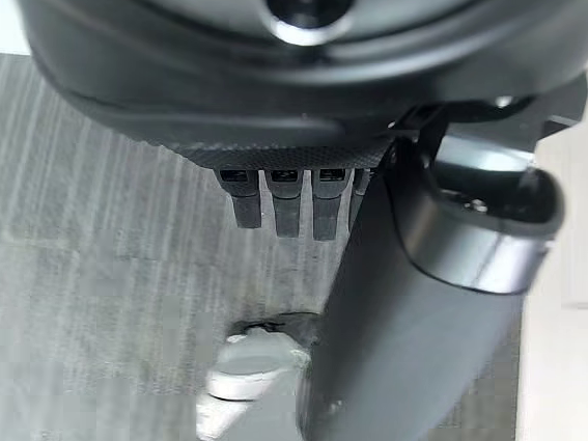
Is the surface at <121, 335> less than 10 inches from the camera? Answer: No.
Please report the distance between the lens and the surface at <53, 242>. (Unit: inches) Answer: 23.4
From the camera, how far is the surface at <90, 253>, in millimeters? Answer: 595
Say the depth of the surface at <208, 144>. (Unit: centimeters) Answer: 6.9
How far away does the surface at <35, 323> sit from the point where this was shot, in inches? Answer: 22.3
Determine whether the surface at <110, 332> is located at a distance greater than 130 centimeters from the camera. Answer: No.
